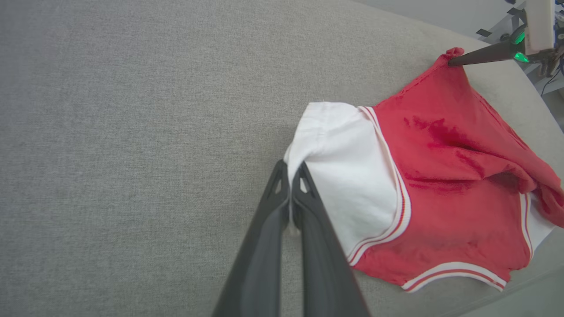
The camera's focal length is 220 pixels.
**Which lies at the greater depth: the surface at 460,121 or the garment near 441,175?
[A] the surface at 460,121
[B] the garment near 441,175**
[A] the surface at 460,121

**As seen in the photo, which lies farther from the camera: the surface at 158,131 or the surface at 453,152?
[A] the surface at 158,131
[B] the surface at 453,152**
[B] the surface at 453,152

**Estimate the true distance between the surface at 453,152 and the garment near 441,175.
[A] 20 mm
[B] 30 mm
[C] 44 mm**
[C] 44 mm

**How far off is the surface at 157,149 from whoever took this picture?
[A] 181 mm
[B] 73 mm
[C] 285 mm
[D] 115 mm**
[A] 181 mm

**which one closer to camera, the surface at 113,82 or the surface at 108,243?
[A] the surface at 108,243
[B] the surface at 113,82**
[A] the surface at 108,243

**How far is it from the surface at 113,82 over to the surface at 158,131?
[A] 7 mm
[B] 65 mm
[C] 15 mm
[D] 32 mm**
[B] 65 mm

